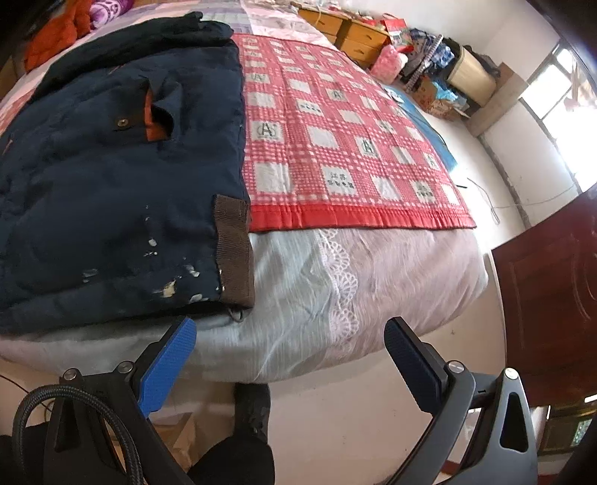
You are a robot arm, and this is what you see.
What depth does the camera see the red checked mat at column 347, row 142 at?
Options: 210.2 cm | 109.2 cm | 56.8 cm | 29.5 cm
29.5 cm
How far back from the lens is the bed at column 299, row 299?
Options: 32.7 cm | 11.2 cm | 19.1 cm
19.1 cm
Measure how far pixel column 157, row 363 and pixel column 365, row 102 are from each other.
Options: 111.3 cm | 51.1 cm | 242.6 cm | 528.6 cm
51.1 cm
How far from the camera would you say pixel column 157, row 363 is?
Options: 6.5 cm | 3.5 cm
6.5 cm
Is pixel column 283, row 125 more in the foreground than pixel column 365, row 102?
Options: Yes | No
Yes
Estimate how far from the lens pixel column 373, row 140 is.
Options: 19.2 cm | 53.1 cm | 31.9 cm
31.9 cm
